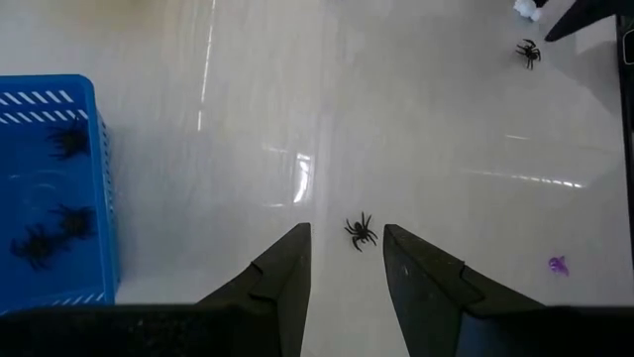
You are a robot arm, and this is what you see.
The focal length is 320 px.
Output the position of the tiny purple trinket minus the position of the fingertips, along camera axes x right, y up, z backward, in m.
(0.252, -0.069, -0.239)
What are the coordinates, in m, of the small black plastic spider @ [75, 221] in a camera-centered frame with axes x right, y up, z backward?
(-0.178, -0.029, -0.232)
